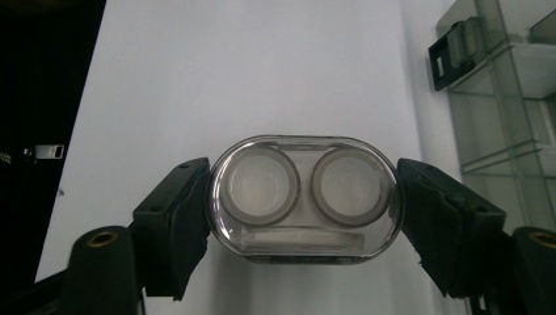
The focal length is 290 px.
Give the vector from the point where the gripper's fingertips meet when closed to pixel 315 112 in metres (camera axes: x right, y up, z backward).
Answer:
(0.011, 0.030, -0.039)

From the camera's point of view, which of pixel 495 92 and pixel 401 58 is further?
pixel 401 58

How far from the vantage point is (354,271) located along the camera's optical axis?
130 mm

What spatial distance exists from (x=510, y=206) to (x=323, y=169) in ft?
0.314

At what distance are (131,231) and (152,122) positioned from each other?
8.9 centimetres

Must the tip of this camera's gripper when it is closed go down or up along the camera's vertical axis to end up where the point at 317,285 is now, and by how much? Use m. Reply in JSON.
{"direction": "down", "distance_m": 0.051}

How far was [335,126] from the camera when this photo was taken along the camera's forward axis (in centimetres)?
15.0

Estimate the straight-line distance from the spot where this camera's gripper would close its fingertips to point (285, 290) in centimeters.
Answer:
5.4

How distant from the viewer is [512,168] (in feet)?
0.390

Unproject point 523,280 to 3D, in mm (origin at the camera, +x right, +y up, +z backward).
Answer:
(45, -22, -52)

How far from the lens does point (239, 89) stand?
150 mm

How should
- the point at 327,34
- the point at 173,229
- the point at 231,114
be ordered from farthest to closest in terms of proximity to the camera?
the point at 327,34
the point at 231,114
the point at 173,229

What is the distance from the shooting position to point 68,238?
0.396 ft

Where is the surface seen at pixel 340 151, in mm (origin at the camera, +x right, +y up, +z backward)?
(18, 2, -82)

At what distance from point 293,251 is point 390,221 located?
0.095ft

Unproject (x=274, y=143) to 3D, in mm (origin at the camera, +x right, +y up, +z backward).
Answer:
(-1, 4, -83)

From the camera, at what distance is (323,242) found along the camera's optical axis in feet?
0.244

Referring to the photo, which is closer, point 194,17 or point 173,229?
point 173,229

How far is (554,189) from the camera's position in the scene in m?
0.144

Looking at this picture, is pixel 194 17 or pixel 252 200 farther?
pixel 194 17

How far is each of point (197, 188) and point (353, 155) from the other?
4.5cm

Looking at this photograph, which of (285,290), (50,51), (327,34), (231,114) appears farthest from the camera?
(50,51)

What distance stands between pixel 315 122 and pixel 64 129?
0.525ft

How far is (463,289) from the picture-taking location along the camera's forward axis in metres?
0.066

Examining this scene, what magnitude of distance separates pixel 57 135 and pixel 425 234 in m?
0.208

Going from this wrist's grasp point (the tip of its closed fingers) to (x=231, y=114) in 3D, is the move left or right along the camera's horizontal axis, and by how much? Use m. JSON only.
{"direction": "left", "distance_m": 0.032}

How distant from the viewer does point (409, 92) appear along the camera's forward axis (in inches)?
6.42
